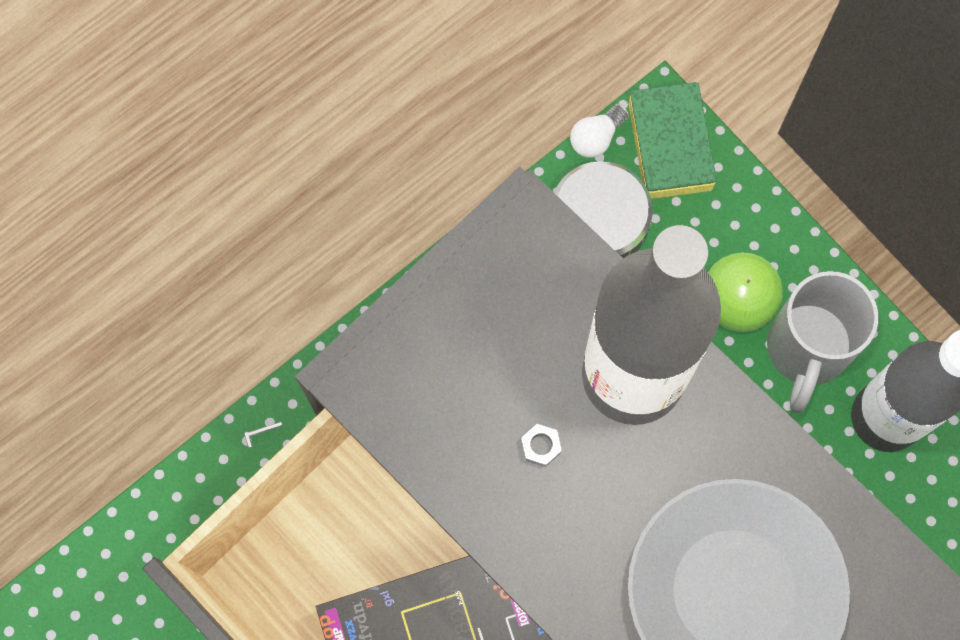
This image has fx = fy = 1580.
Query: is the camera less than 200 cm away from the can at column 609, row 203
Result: yep
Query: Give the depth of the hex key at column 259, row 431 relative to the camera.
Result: 131 cm
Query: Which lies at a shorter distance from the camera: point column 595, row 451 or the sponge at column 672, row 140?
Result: point column 595, row 451
